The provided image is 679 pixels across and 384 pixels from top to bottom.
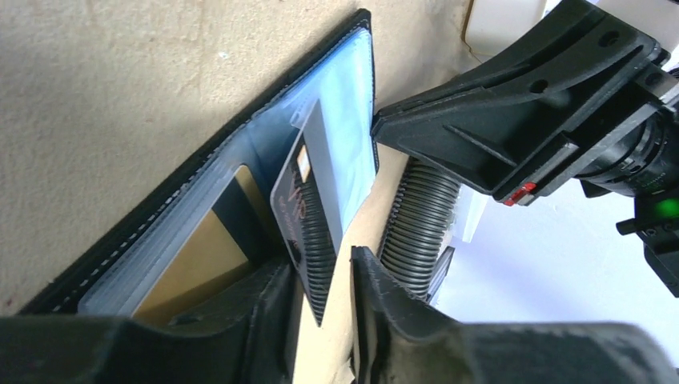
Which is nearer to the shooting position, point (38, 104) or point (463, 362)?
point (463, 362)

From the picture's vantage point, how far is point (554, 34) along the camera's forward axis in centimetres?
17.6

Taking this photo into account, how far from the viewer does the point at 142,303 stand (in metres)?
0.090

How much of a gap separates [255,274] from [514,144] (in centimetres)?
16.1

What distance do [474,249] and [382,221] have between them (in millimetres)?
577

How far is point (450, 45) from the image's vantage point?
29.5 cm

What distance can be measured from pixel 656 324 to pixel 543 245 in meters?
0.228

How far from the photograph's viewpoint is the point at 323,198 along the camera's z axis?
0.152 metres

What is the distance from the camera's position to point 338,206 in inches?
6.79

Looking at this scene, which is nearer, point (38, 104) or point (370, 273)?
point (38, 104)

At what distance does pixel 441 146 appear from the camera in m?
0.196

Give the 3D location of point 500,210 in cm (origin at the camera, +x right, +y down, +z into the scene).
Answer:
(33.3, 3.7, 73.0)

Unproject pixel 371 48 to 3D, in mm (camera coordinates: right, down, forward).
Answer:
(13, -68, 162)

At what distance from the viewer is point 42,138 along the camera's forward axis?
69 mm

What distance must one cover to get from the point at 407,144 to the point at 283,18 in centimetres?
10.0

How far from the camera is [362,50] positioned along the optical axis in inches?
5.81

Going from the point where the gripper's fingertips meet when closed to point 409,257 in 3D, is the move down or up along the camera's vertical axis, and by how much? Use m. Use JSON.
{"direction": "down", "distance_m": 0.028}

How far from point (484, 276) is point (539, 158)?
665 millimetres

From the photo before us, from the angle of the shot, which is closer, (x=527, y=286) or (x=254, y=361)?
(x=254, y=361)

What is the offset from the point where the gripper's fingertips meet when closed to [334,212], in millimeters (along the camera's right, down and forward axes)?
(3, -15, 20)

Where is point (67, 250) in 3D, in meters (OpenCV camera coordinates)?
(-0.064, 0.013, 0.079)

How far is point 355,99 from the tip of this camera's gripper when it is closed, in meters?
0.069

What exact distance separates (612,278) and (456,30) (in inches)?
24.52

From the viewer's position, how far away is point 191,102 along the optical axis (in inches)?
3.76

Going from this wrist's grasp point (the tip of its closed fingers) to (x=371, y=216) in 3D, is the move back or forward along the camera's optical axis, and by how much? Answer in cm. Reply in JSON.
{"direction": "forward", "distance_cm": 10.4}

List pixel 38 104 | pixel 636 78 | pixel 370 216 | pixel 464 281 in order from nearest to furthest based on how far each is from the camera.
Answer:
pixel 38 104 → pixel 636 78 → pixel 370 216 → pixel 464 281

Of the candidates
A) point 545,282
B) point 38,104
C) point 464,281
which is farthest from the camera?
point 464,281
